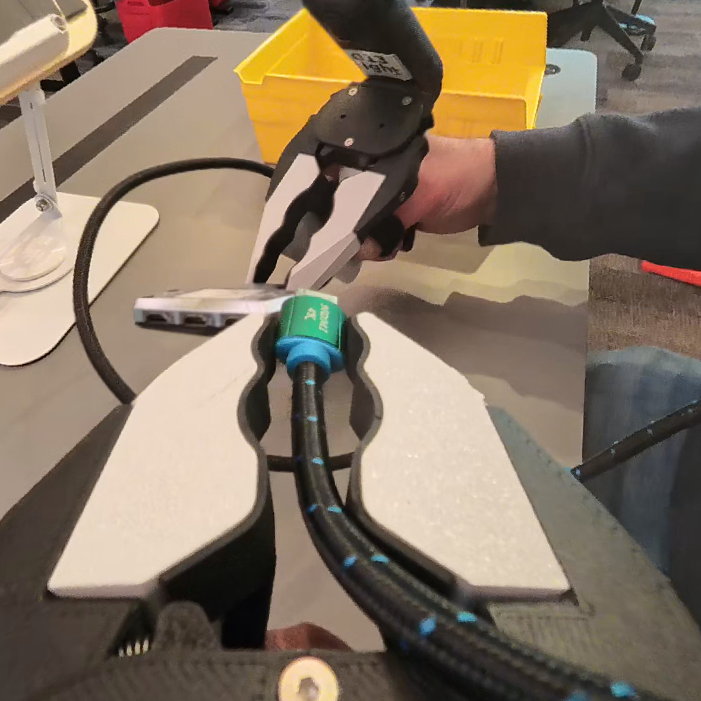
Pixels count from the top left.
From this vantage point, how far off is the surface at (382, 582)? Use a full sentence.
From the lens, the surface at (382, 582) is about 6.2 cm away.
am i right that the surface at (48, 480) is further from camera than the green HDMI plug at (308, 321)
no
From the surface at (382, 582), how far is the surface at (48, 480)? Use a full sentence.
The Euclidean distance from the surface at (382, 582) to the surface at (48, 480) measures 5.5 cm.
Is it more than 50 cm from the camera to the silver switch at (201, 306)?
no
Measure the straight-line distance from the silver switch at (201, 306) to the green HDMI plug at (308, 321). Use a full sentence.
The actual distance between the silver switch at (201, 306) and the green HDMI plug at (308, 321) is close to 13.3 cm.
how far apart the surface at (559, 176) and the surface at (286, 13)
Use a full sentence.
From the surface at (559, 176) to the surface at (286, 13) it is 342.3 cm.
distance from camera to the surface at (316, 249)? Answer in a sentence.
The distance from the camera to the surface at (316, 249) comes out to 28.5 cm.
